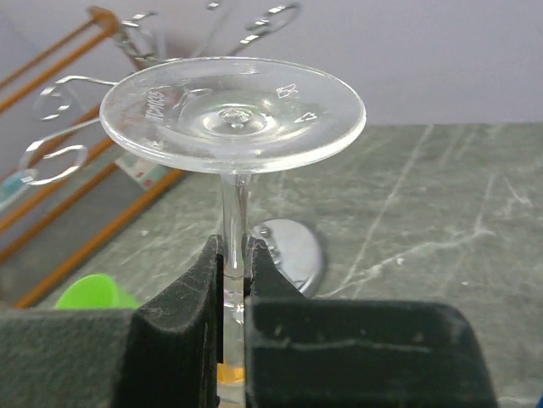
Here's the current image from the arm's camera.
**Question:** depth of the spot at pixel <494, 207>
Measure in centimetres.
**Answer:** Close to 48.3cm.

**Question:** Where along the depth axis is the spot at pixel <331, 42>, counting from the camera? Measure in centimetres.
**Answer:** Roughly 55.3cm.

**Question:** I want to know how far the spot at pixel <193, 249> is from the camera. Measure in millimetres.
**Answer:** 602mm or so.

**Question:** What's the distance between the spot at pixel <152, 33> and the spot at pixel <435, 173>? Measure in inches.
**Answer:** Straight line: 21.1in.

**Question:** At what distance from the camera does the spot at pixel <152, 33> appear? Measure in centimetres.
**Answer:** Maybe 65.1cm.

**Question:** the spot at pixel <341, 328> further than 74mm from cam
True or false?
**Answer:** false

